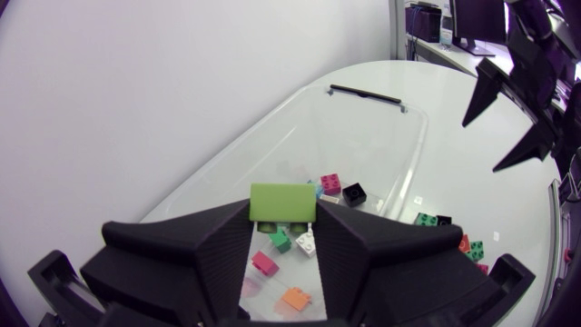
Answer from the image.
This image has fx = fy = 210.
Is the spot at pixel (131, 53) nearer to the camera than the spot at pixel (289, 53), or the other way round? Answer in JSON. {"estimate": "spot at pixel (131, 53)"}
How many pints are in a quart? Two pints
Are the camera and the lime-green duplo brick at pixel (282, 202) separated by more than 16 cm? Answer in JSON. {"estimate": false}
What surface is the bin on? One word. Table
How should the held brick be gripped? Grip it firmly by its opposite sides so it doesn't slip or tilt.
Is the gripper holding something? Yes, the gripper is holding a block.
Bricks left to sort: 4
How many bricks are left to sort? There are 4 bricks left to sort.
